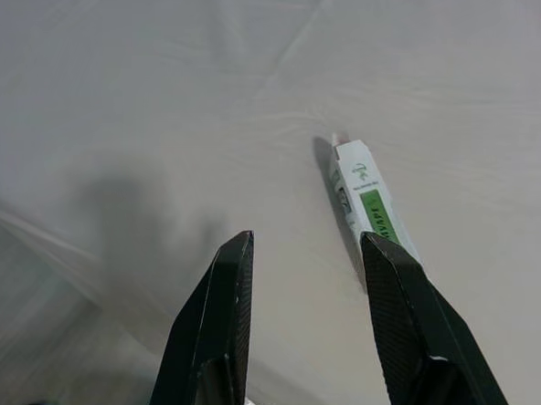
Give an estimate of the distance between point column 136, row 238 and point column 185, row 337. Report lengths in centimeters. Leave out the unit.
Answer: 27
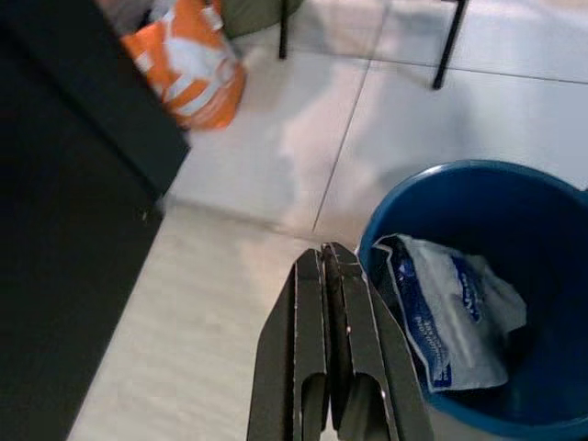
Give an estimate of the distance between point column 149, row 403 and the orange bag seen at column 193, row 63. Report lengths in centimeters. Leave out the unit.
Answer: 65
